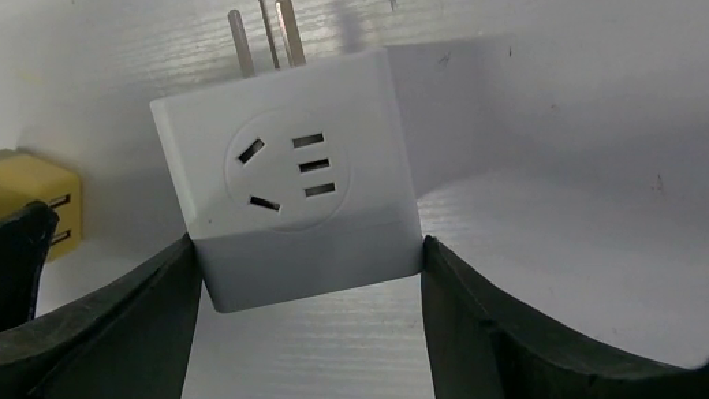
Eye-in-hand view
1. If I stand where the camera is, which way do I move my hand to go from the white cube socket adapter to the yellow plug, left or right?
left
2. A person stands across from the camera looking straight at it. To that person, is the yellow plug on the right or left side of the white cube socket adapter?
right
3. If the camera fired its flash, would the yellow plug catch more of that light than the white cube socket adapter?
no
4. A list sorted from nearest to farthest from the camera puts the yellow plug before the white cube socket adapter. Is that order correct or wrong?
wrong
